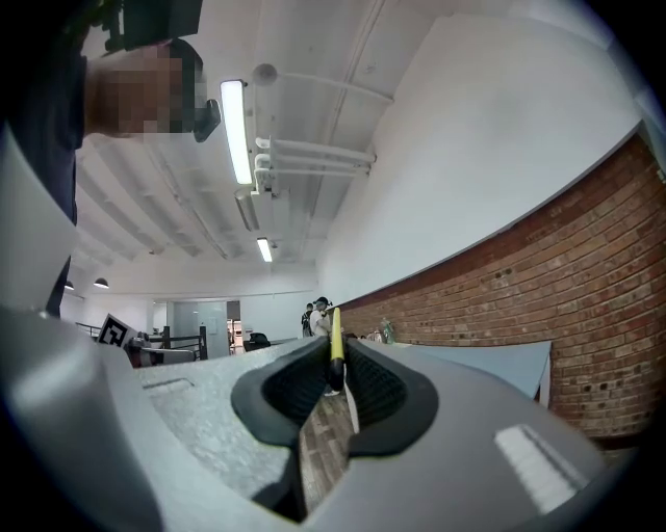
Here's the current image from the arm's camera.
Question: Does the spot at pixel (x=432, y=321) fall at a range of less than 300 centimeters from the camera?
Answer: Yes.

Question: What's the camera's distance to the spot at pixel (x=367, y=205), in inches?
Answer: 72.0

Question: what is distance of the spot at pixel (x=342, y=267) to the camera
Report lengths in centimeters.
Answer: 275.5

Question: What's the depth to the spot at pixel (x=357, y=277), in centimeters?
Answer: 222.7

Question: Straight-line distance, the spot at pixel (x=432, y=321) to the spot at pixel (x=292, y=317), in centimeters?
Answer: 374.4

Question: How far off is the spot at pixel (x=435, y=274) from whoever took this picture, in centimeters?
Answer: 114.9

